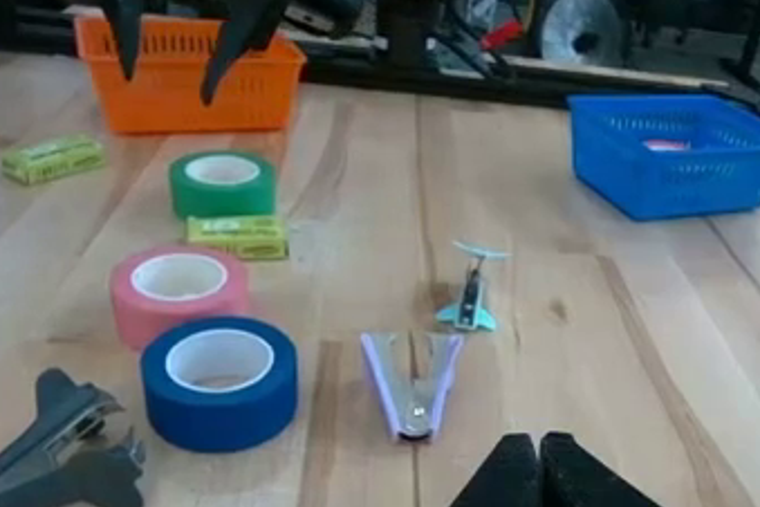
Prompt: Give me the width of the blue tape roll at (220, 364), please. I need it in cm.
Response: 5.6

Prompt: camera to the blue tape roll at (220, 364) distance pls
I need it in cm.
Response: 29.7

